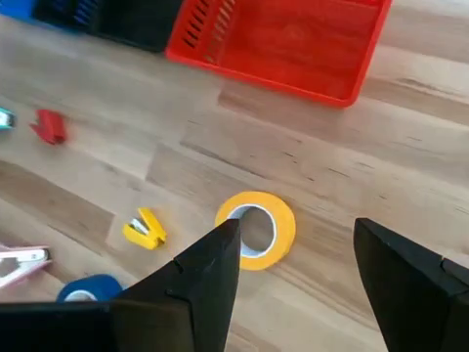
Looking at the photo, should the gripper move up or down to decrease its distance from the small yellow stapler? down
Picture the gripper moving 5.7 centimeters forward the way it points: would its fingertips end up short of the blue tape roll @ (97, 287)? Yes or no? yes
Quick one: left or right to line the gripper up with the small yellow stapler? left
